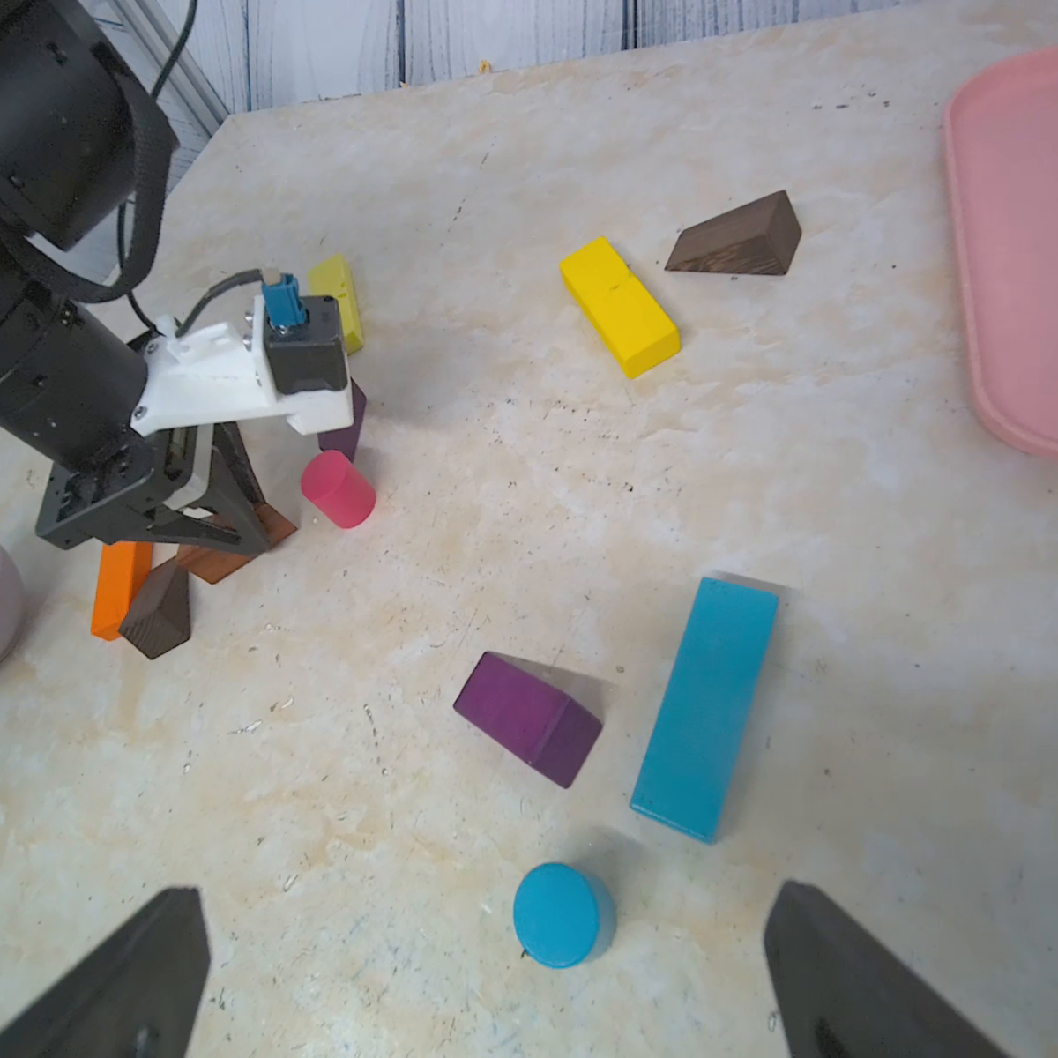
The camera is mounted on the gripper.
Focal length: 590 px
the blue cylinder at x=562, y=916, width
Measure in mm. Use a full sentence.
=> The blue cylinder at x=562, y=916 is roughly 33 millimetres across.
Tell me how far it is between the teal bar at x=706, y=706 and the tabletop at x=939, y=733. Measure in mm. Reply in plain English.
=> Straight-line distance, the teal bar at x=706, y=706 to the tabletop at x=939, y=733: 74 millimetres.
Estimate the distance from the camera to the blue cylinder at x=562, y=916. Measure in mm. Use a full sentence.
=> In camera coordinates, the blue cylinder at x=562, y=916 has a depth of 193 millimetres.
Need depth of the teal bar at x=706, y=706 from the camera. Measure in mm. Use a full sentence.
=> The distance from the camera to the teal bar at x=706, y=706 is 219 millimetres.
